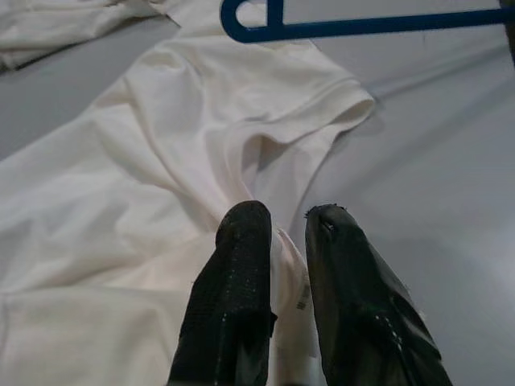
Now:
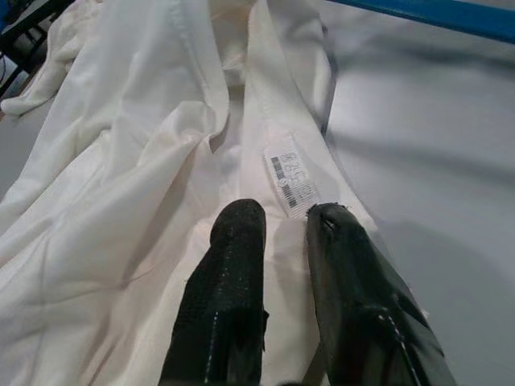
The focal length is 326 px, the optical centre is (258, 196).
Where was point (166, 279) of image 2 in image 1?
[113, 236]
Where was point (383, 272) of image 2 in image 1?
on the gripper
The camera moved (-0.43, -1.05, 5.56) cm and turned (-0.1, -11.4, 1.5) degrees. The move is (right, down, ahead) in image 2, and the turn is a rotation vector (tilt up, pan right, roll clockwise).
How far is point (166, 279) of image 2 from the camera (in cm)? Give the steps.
Match in image 1: (113, 236)
Lens distortion: small
Without the rotation = (113, 236) rotated by (0.1, 11.4, -1.5) degrees = (186, 236)
Shift in y = 236 - 279 = -43 px
Pixels from centre = 236 - 196 = 40 px
Depth = (focal length × move down - pixels from centre × move ahead) / shift = (326 × (-1.05) - 40 × 5.56) / (-43) = (-342.3 - 222.4) / (-43) = -564.7 / (-43) = 13.1 cm
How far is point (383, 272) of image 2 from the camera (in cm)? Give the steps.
Match in image 1: it moves with the camera, so can't triangulate
Depth ≈ 6.7 cm
